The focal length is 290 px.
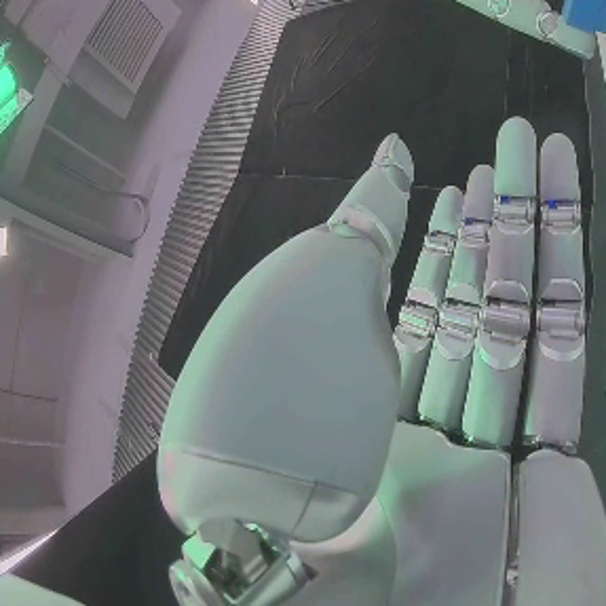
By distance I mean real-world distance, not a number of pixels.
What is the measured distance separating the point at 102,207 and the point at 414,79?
2142mm

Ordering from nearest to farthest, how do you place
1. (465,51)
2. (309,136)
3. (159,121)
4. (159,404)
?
(465,51)
(309,136)
(159,404)
(159,121)

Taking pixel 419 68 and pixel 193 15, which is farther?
pixel 193 15

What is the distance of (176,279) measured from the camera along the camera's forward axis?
1.518 m

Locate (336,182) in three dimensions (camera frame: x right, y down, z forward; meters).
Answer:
(0.105, -0.312, 0.890)

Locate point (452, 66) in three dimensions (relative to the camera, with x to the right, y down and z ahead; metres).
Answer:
(0.453, -0.592, 0.683)

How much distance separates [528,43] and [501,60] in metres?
0.112

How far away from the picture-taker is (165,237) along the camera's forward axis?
167.4 centimetres

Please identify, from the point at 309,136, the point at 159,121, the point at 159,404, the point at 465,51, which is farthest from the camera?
the point at 159,121

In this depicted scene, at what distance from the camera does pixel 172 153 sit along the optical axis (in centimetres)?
177.3

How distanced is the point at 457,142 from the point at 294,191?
56.7 centimetres

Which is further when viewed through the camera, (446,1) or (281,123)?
(281,123)

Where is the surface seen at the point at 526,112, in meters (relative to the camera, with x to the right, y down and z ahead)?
(0.596, -0.405, 0.543)

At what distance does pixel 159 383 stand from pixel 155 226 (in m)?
0.799

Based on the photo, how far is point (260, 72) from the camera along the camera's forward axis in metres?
1.362

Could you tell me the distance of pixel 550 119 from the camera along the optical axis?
1.650 ft

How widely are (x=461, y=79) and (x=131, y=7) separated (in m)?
2.261

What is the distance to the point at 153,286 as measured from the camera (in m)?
1.678

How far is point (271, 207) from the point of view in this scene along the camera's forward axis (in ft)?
3.461

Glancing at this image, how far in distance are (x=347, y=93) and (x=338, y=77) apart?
95 mm

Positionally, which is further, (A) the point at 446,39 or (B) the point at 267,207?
(B) the point at 267,207

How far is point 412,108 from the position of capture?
75.5cm

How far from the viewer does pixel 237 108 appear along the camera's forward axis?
1431 mm
